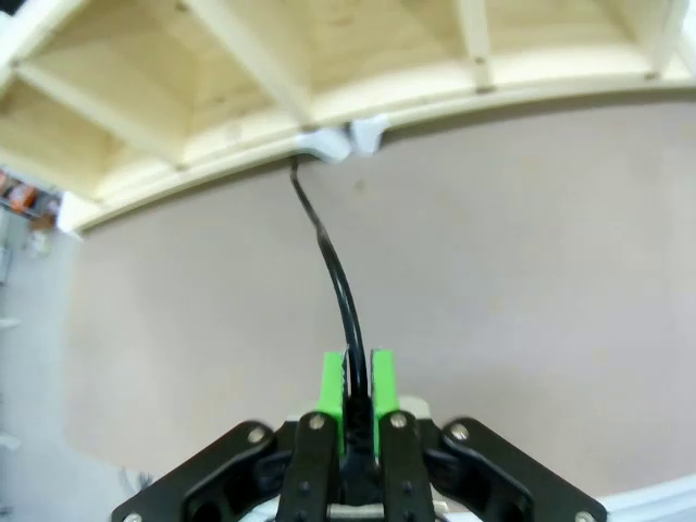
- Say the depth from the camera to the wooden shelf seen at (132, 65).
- 0.38 m
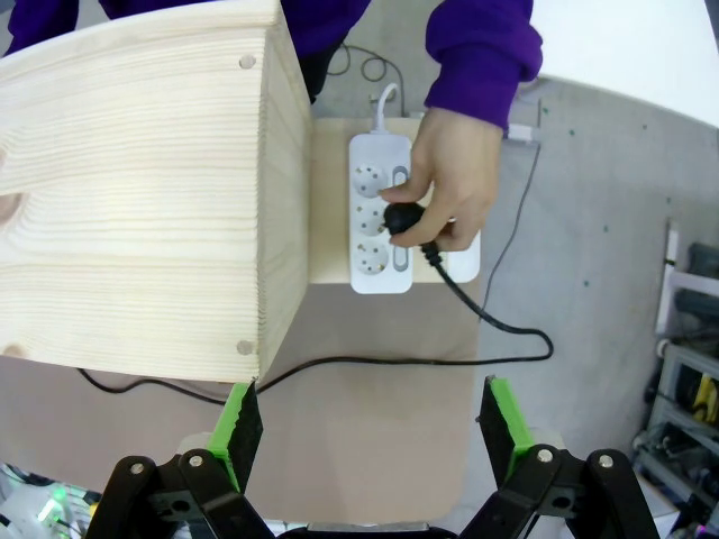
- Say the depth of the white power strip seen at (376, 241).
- 0.44 m
